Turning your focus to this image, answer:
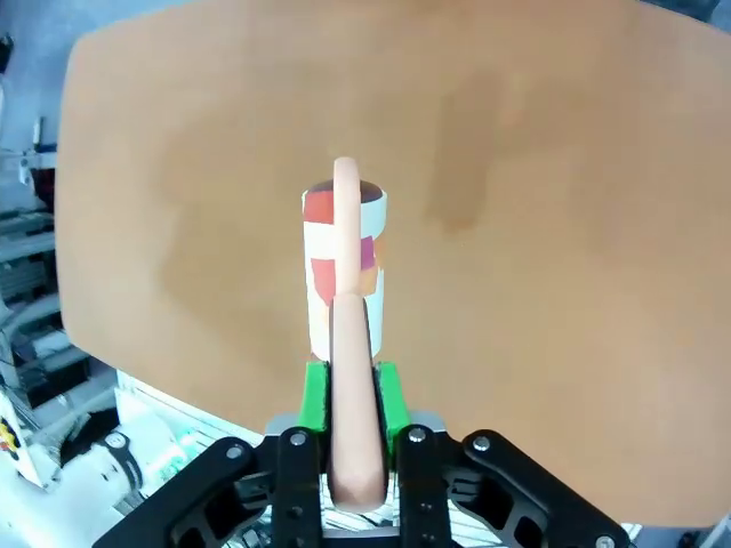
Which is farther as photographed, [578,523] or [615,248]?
[615,248]

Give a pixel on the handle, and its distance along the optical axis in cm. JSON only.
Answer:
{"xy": [351, 378], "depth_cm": 13.6}

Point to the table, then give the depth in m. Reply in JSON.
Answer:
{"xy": [548, 228], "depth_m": 0.357}

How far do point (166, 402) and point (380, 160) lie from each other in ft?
2.07

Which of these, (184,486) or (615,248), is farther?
(615,248)

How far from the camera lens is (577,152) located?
0.33 meters

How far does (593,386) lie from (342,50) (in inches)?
17.06

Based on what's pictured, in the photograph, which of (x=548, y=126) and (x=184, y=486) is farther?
(x=548, y=126)

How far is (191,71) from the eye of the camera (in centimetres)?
45.3

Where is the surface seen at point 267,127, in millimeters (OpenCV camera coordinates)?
(-110, -175, 434)

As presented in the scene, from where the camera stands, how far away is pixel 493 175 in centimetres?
36.4

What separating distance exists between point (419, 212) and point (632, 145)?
218 mm

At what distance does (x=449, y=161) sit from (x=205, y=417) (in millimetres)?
616

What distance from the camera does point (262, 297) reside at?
48.9cm

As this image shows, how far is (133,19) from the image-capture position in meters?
0.47

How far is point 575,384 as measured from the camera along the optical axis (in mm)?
381

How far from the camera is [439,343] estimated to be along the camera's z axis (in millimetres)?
423

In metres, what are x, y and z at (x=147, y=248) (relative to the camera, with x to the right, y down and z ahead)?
(-0.316, -0.051, 0.544)

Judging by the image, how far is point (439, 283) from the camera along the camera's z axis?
40.9cm
